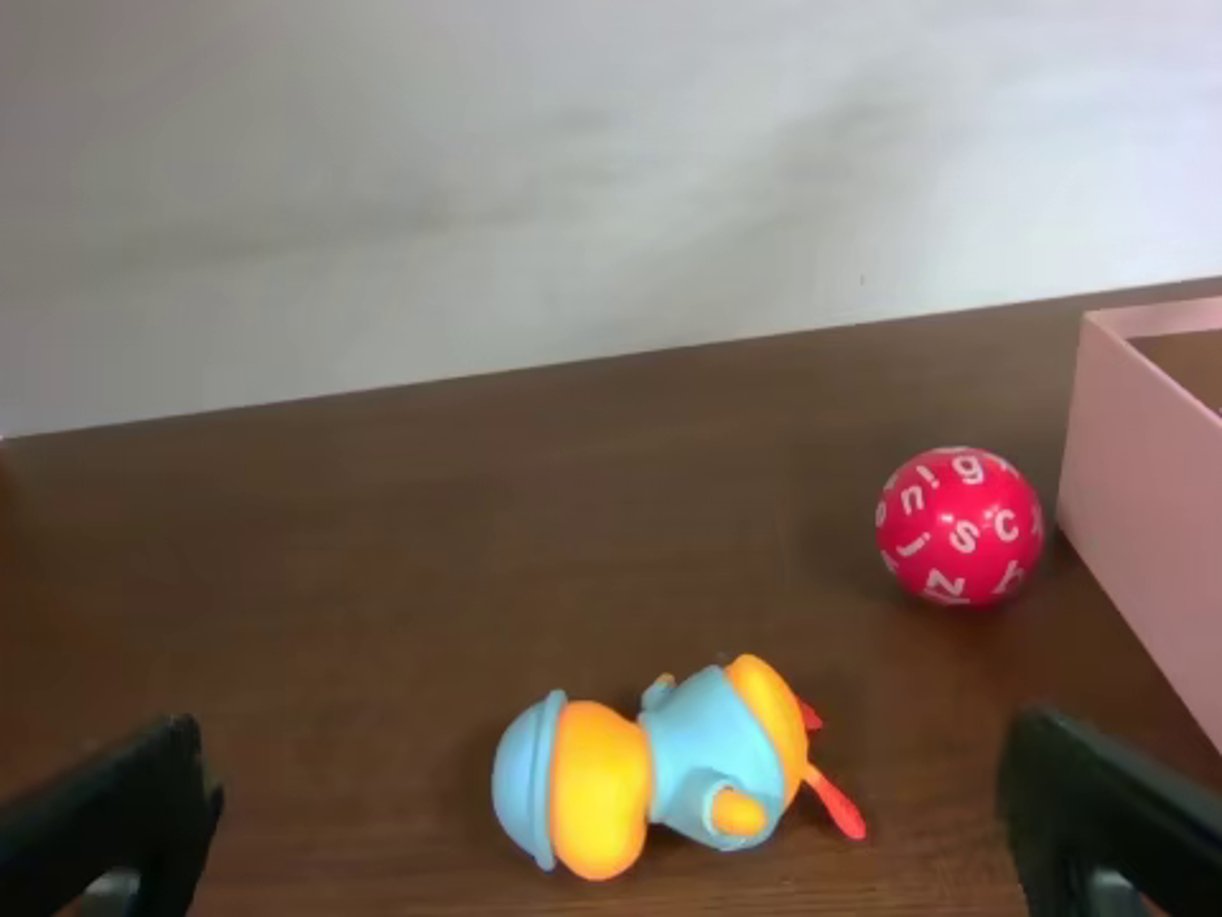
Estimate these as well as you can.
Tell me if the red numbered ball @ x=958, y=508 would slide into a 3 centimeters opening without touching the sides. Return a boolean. false
